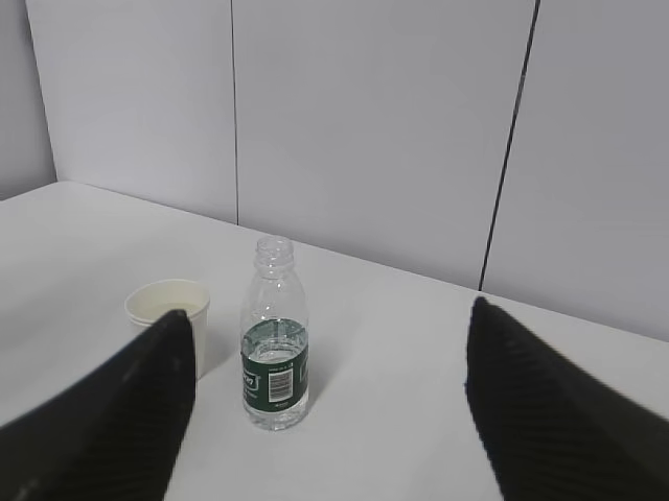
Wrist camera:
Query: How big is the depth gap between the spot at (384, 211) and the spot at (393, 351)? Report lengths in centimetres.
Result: 15.6 cm
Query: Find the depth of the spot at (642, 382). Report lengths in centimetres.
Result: 53.4 cm
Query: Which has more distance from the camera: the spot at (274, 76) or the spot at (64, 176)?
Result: the spot at (64, 176)
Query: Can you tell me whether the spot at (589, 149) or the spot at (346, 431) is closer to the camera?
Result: the spot at (346, 431)
